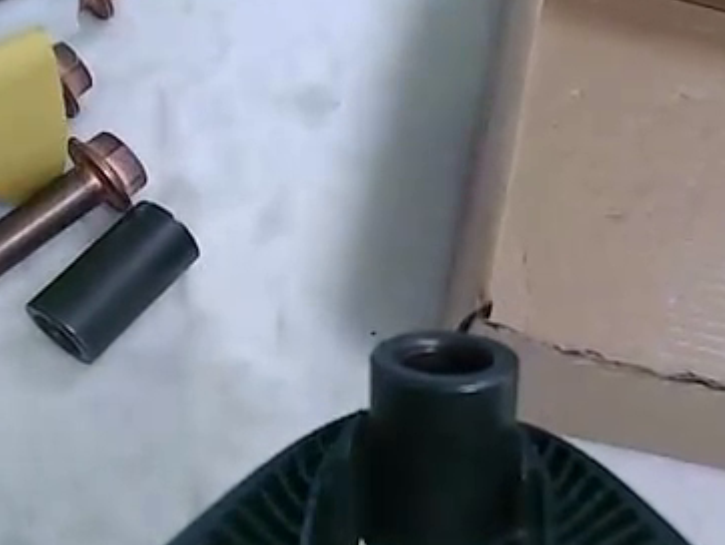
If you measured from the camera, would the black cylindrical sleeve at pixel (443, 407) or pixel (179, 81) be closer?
black cylindrical sleeve at pixel (443, 407)

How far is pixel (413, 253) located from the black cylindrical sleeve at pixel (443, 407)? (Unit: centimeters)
11.8

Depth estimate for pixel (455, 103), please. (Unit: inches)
10.2

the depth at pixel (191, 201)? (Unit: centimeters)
23.4

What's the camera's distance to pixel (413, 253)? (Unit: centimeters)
23.1

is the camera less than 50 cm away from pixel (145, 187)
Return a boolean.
True

